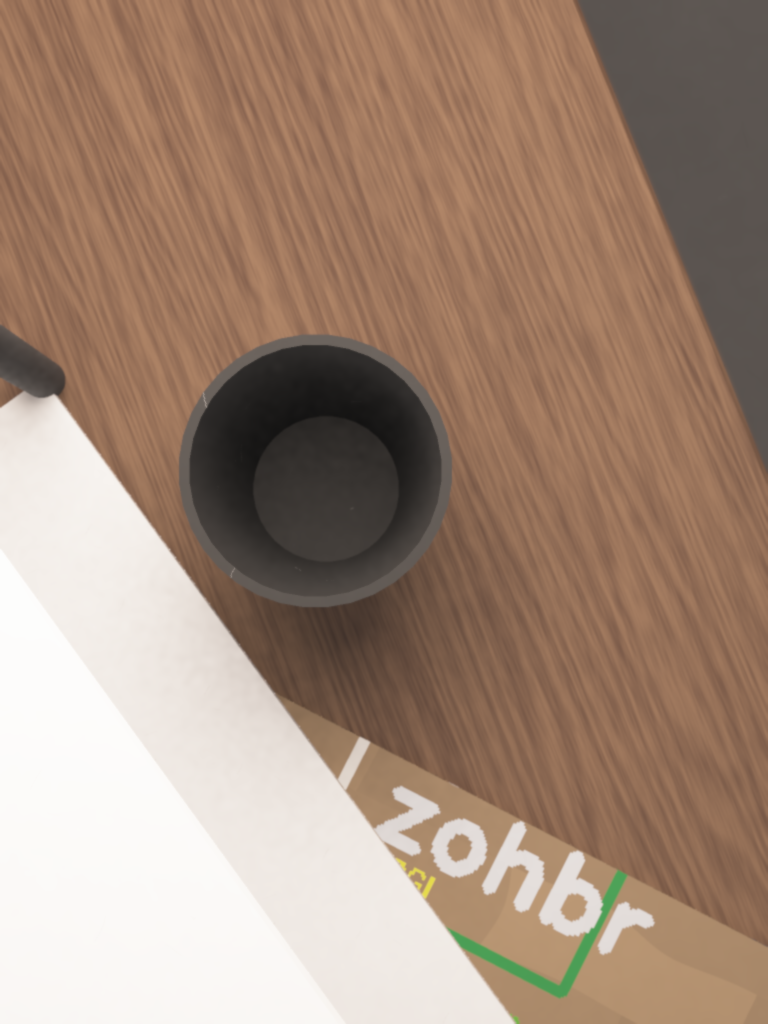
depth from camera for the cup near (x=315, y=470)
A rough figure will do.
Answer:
Approximately 63 centimetres.
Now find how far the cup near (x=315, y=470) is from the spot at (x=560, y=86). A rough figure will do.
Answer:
Approximately 15 centimetres.
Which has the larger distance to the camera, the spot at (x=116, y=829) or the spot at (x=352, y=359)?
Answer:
The spot at (x=352, y=359).
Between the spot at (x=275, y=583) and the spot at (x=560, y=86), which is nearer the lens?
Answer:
The spot at (x=275, y=583).
